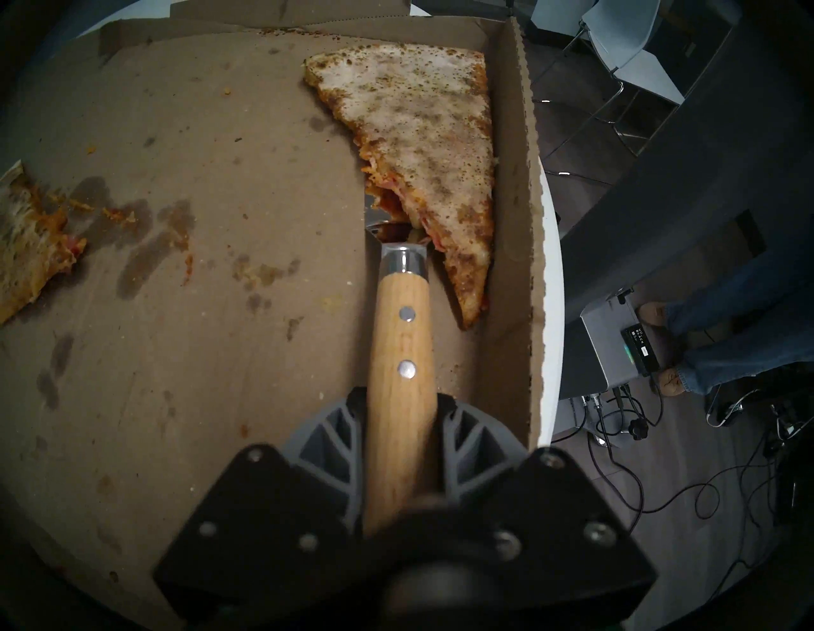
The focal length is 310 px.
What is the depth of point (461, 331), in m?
0.146
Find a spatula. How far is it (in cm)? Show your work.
Location: (400, 335)
Edges: (370, 365), (434, 365)
Span in pixels = 434 − 370 = 64 px
Physical span ≈ 2.4 cm
Distance = focal length × physical span / span in pixels = 310 × 2.4 / 64 = 11.6 cm
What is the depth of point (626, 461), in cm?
84.6
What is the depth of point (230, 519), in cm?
5.6
